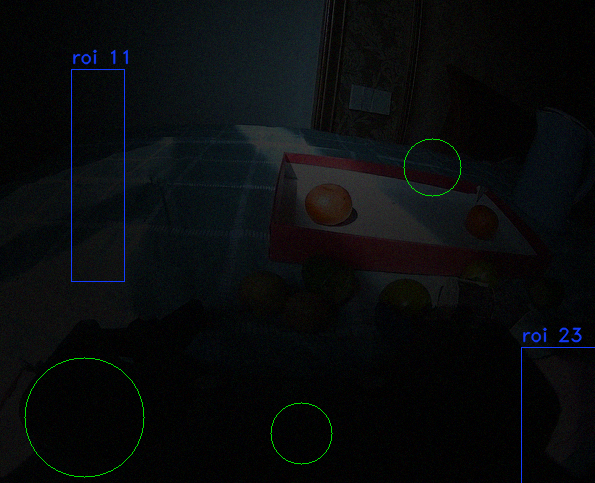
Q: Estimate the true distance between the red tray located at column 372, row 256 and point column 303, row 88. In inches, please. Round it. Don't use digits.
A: Thirty-one inches.
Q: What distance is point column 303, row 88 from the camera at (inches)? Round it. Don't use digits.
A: Thirty-two inches.
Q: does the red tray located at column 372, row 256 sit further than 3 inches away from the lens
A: Yes.
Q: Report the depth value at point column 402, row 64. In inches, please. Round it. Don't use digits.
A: Thirty-two inches.
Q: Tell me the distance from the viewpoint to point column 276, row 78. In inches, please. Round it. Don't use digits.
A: Thirty-one inches.
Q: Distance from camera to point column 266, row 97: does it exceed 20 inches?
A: Yes.
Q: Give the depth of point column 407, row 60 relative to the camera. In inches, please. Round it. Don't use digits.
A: Thirty-two inches.
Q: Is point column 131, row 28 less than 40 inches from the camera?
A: Yes.
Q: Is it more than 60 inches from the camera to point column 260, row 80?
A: No.
